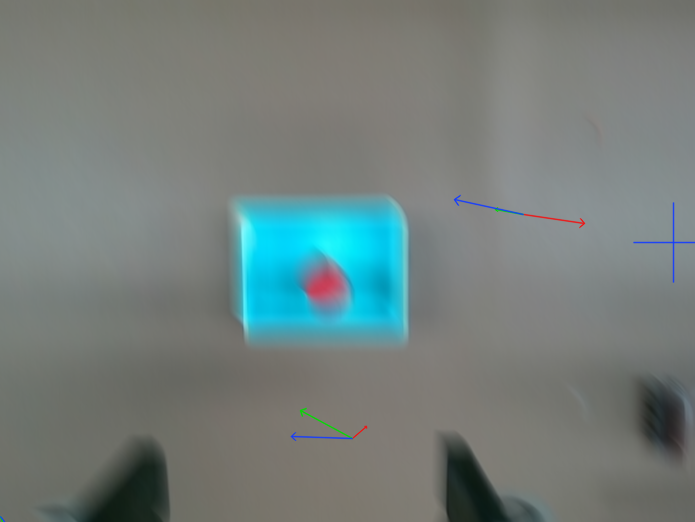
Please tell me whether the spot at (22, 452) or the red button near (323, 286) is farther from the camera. the spot at (22, 452)
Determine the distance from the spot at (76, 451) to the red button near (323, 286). approx. 33.7 centimetres
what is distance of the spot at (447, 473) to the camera approx. 14.1 centimetres
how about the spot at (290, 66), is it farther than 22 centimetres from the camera yes
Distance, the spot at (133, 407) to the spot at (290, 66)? approx. 38.6 centimetres
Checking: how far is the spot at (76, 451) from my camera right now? approx. 48.9 centimetres
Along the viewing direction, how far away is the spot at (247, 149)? approx. 47.6 centimetres
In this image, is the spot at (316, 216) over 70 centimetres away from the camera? no
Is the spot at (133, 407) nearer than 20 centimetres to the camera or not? no
